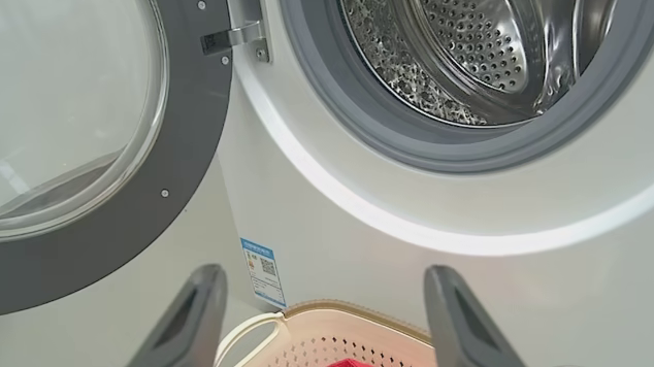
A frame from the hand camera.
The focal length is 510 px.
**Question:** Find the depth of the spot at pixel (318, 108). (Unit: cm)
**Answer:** 56.2 centimeters

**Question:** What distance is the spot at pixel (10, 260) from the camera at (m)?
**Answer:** 0.430 meters

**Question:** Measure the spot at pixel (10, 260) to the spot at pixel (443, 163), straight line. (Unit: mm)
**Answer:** 404 millimeters

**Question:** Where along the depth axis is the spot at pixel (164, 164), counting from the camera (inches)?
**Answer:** 20.1 inches

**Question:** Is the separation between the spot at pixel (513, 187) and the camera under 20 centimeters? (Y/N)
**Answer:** N

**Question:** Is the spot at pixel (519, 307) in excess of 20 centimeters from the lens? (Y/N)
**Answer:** Y

